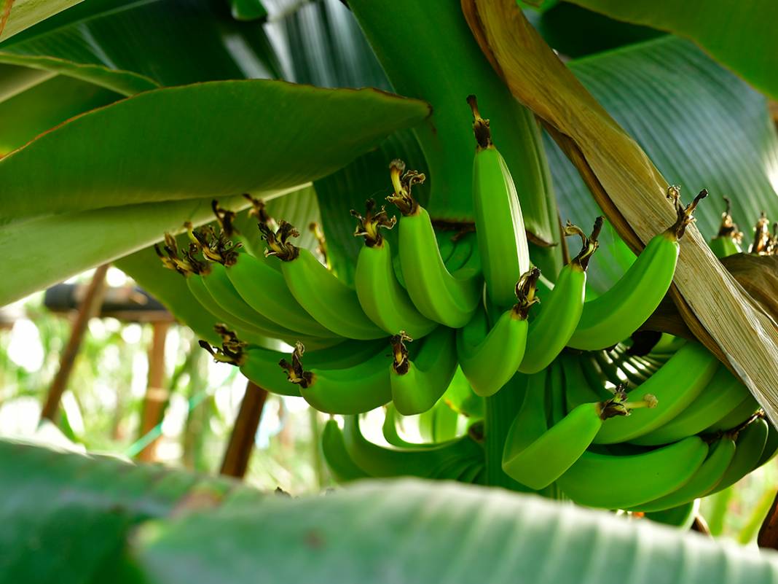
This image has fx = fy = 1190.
The distance separating the green banana at column 497, row 216 and the banana bunch at column 483, row 348 is roughly 99 mm.
The estimate for the length of the green banana at column 497, row 216 is 160 mm.
The green banana at column 497, row 216 is approximately 34 mm in width.
The camera sees the green banana at column 497, row 216 at a depth of 892 mm.
